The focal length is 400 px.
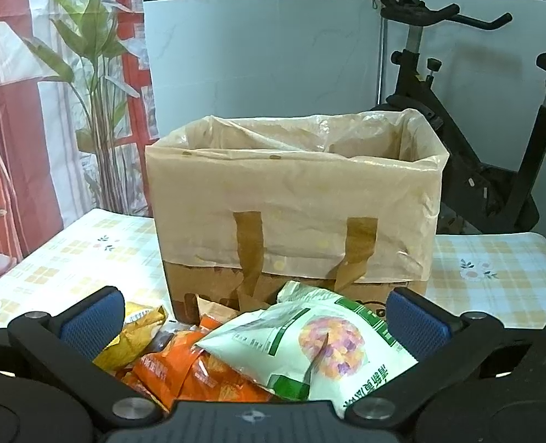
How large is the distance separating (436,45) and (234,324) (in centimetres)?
158.0

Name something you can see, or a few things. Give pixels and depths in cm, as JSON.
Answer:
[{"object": "white-and-green pack", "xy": [312, 344], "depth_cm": 28.6}, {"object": "exercise bike", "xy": [472, 161], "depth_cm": 112.6}, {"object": "orange pack", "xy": [185, 371], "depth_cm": 33.6}, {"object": "checked tablecloth", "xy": [499, 267], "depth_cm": 55.3}]

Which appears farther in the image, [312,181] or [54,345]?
[312,181]

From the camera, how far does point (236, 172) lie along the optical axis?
38.3 cm

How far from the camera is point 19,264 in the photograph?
631 mm

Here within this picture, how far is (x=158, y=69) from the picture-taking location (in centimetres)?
126.0

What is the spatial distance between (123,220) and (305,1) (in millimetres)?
1197

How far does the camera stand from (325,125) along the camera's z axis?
1.785 feet

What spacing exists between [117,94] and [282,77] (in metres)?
0.794

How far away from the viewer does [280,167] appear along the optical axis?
1.218 feet

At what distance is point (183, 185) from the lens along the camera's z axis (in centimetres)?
40.3

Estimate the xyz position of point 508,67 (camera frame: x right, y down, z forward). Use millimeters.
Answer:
(868, -540, 1237)

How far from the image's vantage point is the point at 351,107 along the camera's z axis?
1.738 meters

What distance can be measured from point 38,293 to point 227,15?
1.171 metres

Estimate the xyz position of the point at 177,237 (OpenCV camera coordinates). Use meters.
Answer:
(-0.103, 0.018, 0.436)

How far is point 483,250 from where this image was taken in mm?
606

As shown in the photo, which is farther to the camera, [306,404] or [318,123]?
[318,123]

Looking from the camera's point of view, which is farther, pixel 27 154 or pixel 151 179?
pixel 27 154
